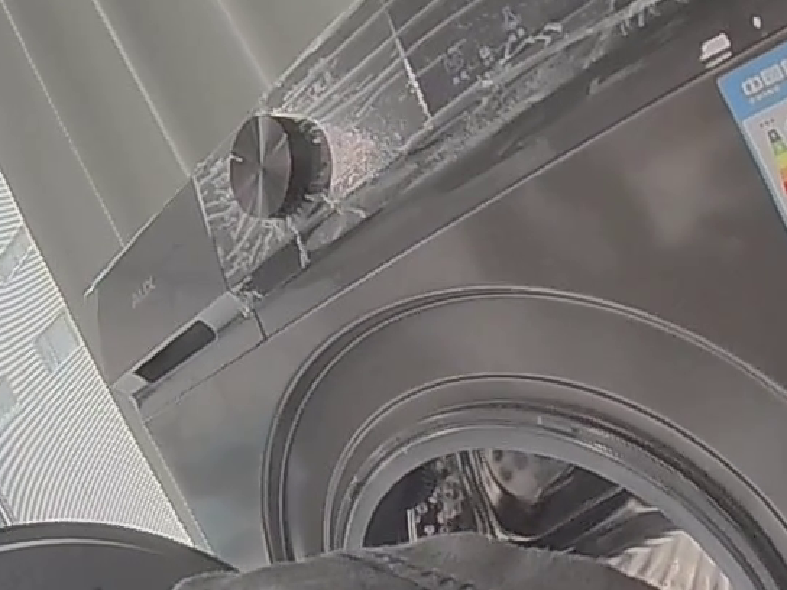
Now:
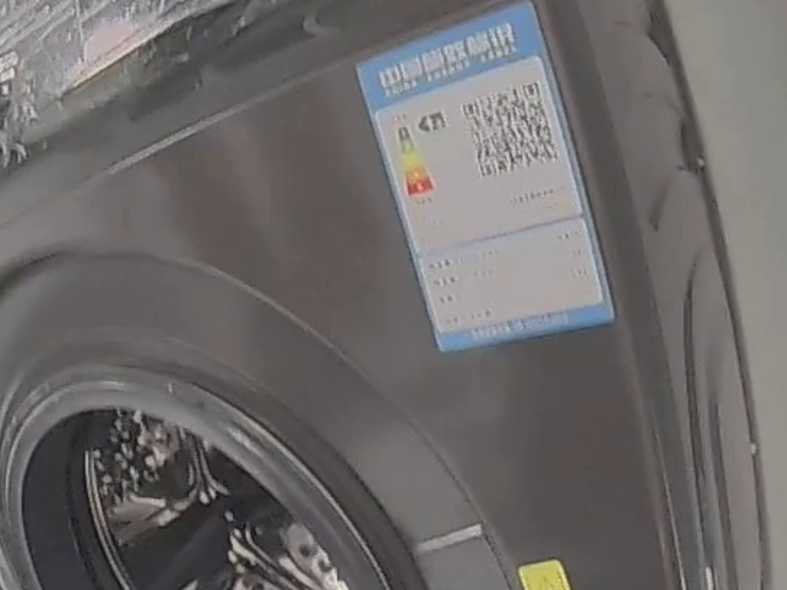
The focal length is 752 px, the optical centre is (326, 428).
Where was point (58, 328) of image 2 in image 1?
[407, 379]
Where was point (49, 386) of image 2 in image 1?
[397, 439]
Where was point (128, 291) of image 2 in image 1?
[484, 332]
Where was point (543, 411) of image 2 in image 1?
out of view
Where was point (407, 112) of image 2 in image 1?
[774, 116]
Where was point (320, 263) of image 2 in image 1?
[699, 273]
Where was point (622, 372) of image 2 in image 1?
out of view
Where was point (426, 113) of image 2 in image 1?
out of view
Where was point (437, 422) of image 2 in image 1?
out of view
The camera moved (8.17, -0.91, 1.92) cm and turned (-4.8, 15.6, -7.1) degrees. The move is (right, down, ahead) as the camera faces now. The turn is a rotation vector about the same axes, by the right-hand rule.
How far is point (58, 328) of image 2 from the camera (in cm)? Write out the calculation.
In image 1: (407, 379)
Lens distortion: too large to triangulate
Depth ≈ 40.5 cm
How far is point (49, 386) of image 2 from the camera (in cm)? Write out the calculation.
In image 1: (397, 439)
Lens distortion: too large to triangulate
Depth ≈ 42.6 cm
